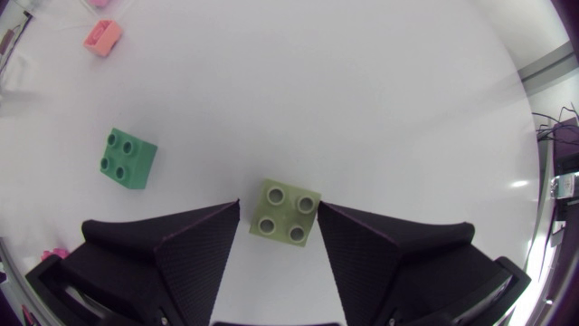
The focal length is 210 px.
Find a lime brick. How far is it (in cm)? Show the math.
Position in the image: (287, 210)
Opposite edges: (257, 205), (313, 221)
Size in the image = √((313 - 257)² + (221 - 205)²) = 58 px
Actual size ≈ 3.0 cm
Depth = focal length × actual size / size in the image = 210 × 3.0 / 58 = 10.9 cm
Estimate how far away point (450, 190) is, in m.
0.134
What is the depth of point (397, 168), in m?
0.132
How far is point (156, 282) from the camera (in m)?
0.041
